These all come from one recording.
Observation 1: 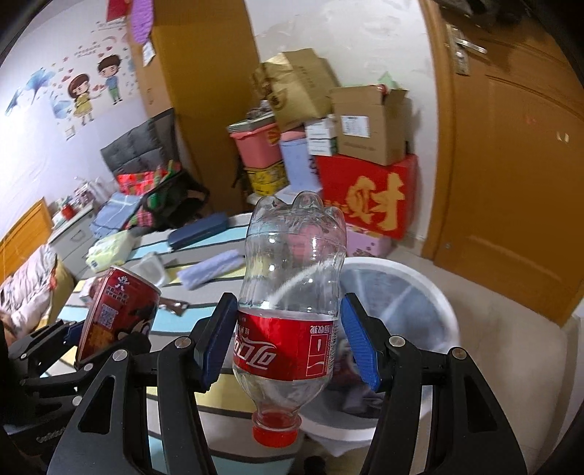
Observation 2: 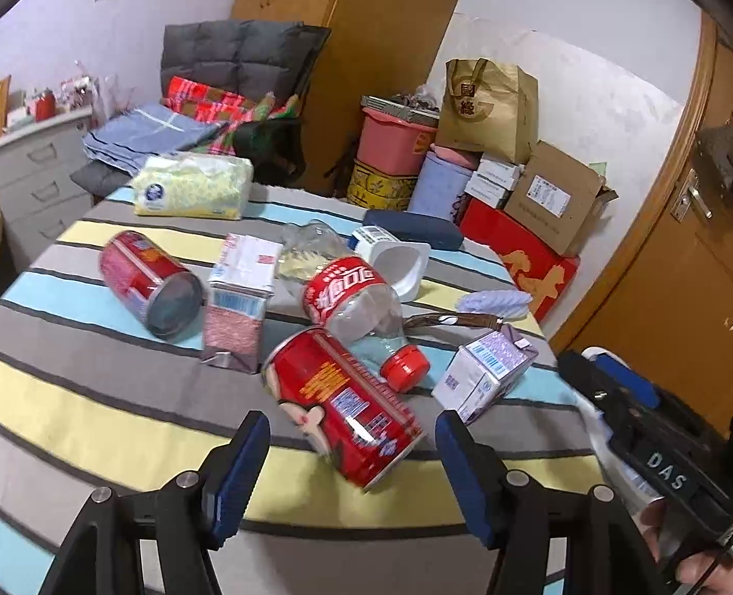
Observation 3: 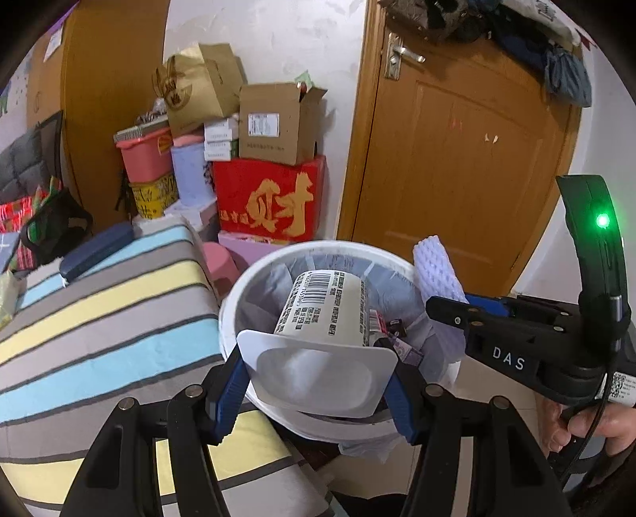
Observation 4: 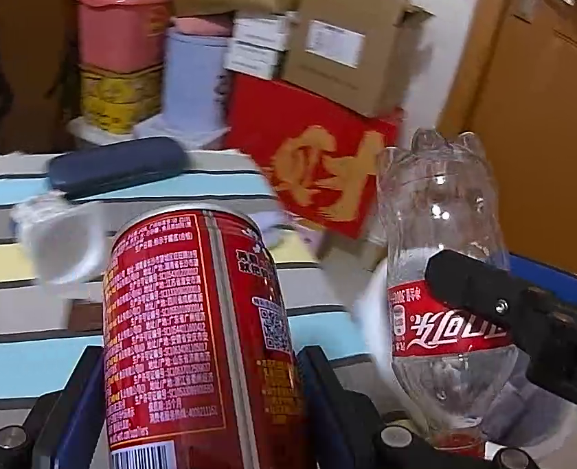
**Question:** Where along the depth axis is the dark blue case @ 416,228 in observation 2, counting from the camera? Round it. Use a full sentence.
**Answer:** The camera sees the dark blue case @ 416,228 in observation 2 at a depth of 0.39 m.

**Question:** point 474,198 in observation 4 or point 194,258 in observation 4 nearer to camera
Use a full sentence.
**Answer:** Of point 474,198 in observation 4 and point 194,258 in observation 4, nearest the camera position is point 194,258 in observation 4.

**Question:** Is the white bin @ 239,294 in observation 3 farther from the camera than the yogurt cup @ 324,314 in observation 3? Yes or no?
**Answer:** yes

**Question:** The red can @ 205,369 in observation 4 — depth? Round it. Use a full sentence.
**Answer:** The depth of the red can @ 205,369 in observation 4 is 0.08 m.

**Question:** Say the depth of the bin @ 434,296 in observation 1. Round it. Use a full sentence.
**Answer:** In camera coordinates, the bin @ 434,296 in observation 1 has a depth of 0.22 m.

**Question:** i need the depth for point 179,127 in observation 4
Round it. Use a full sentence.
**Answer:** The distance from the camera to point 179,127 in observation 4 is 1.01 m.

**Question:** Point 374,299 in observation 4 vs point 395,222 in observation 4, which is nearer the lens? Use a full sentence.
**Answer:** Of point 395,222 in observation 4 and point 374,299 in observation 4, the one nearer the lens is point 395,222 in observation 4.

